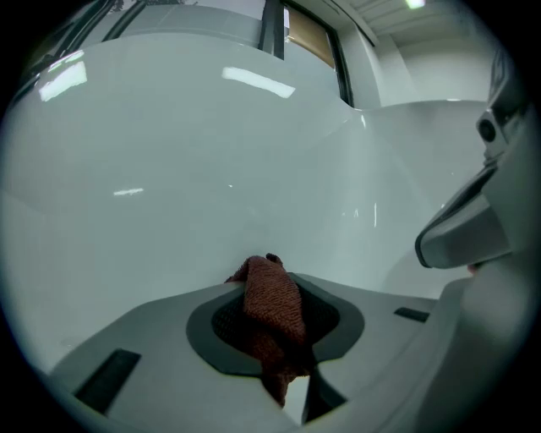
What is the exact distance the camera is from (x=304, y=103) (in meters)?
0.150

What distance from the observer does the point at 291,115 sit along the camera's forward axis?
0.451 ft

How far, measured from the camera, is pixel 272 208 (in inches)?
4.95

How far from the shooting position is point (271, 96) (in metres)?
0.125

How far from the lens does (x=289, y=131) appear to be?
0.136 m

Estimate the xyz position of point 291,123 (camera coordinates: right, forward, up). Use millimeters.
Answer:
(23, 137, 115)

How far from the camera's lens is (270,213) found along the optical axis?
0.125 meters

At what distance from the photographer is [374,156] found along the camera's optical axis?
8.07 inches

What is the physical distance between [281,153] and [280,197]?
49 millimetres

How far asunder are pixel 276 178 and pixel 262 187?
0.019 meters

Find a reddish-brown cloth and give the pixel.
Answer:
(273, 315)

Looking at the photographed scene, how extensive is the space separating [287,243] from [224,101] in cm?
16.9

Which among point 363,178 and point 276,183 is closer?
point 276,183

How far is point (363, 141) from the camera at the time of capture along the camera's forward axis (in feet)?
0.681

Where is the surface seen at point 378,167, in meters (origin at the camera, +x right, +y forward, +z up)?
(0.213, 0.203, 0.098)
